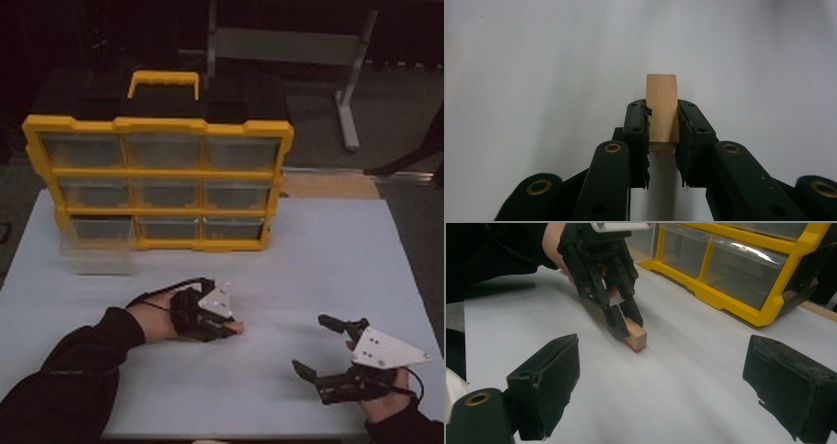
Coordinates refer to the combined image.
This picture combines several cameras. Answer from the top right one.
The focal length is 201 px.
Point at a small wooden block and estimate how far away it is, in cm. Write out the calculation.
Location: (661, 110)
Edge pixels: (651, 113), (677, 111)
Size in the image = √((677 − 651)² + (113 − 111)²) = 26 px
Physical size ≈ 1.1 cm
Distance = focal length × physical size / size in the image = 201 × 1.1 / 26 = 8.5 cm
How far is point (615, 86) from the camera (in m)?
0.134
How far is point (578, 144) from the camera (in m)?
0.121
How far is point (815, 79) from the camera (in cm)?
12.7
